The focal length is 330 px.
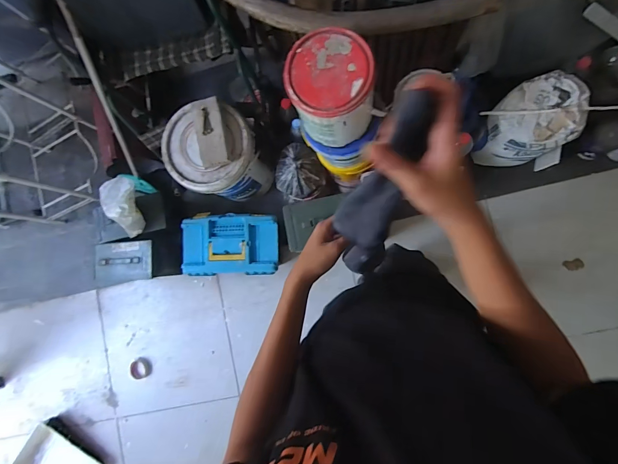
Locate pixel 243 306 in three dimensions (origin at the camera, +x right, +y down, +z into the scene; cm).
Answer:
(-29.0, 33.3, 146.1)

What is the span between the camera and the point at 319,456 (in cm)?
23.1

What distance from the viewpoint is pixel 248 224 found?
4.288ft

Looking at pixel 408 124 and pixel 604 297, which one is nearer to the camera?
pixel 408 124

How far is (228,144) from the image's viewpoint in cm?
108.9

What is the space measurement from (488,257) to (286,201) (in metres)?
1.15

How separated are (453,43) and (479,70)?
0.404ft

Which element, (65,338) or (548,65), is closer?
(548,65)

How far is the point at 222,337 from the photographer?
145.7cm

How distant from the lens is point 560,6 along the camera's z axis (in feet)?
2.88

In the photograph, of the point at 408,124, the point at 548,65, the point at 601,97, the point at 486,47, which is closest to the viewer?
the point at 408,124

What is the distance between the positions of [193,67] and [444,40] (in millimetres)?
1022

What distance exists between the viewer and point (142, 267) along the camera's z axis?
1.34 meters

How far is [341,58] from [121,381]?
1.58 meters

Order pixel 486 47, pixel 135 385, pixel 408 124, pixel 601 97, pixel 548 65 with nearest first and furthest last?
pixel 408 124
pixel 486 47
pixel 548 65
pixel 601 97
pixel 135 385

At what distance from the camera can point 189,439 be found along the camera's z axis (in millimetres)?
1442

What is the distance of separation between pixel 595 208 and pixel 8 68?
261.2 centimetres

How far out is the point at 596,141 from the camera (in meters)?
1.12

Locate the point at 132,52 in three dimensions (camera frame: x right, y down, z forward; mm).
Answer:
(-563, -574, 1090)

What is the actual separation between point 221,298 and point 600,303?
5.285 feet

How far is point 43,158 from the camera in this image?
5.451 ft

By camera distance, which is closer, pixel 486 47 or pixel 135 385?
pixel 486 47

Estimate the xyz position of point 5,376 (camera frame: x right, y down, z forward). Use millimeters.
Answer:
(-1439, 689, 1611)
